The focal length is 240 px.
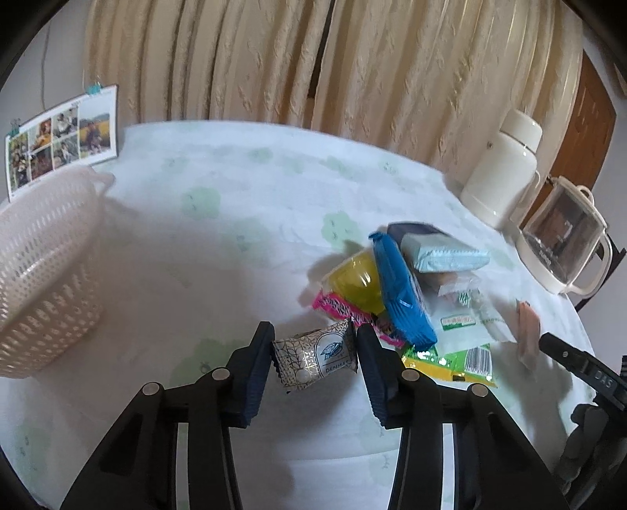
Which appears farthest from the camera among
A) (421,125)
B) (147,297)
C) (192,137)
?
(421,125)

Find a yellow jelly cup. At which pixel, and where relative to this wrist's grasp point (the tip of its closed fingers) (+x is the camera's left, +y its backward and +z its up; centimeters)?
[357, 283], offset (-2.9, -3.3, 2.3)

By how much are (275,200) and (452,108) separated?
0.876 m

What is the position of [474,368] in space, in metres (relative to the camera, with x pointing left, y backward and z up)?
(-0.123, -0.143, -0.079)

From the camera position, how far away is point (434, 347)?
14.1 centimetres

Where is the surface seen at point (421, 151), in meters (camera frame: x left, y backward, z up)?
(-0.446, -0.851, 0.475)

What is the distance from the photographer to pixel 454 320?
0.151m

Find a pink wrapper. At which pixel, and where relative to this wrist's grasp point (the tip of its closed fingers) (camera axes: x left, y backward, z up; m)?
(341, 308), offset (-0.018, -0.025, 0.007)

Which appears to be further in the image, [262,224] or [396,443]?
[262,224]

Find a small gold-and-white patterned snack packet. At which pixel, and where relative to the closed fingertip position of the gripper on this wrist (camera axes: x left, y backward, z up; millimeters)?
(314, 359), offset (0, 20, -10)

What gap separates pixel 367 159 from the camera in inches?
16.43

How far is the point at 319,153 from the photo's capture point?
0.395 m

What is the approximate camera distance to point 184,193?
0.785 feet

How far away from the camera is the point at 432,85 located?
2.188 feet

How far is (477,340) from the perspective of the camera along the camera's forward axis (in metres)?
0.140

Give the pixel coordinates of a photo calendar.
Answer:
[59,137]

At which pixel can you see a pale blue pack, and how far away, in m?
(443, 253), 0.151 m

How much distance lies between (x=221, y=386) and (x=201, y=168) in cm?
30.6

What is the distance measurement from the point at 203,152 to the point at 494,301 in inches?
18.07

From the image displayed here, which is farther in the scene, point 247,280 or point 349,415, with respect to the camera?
point 247,280

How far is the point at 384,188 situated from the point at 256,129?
25.0 centimetres

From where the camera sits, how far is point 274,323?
0.506 feet

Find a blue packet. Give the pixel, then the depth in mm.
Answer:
[400,290], 128 mm
